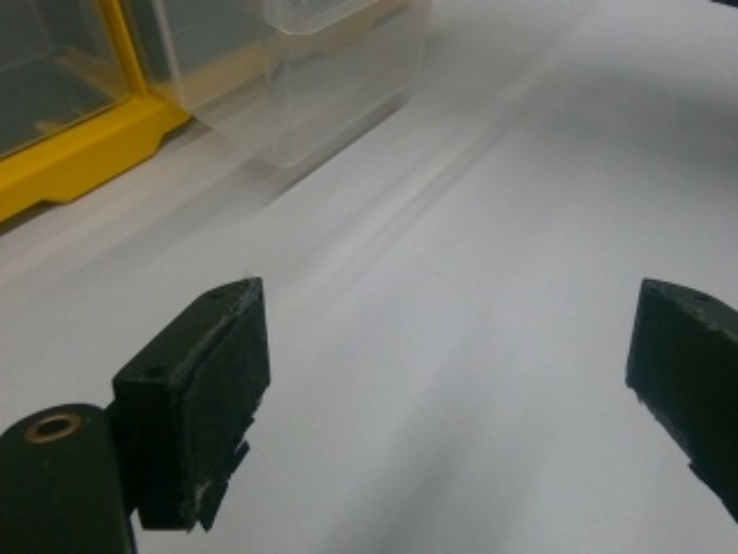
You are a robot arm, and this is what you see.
[request] Is the camera closer to the point at (x=250, y=365) than to the point at (x=418, y=248)? Write 1 for yes and 0 for no.
[reply] 1
[request] Is the point at (x=367, y=165) or the point at (x=5, y=273) the nearer one?
[reply] The point at (x=5, y=273).
[request] What's the camera depth reading for the point at (x=381, y=478)?
[reply] 6.6 inches.
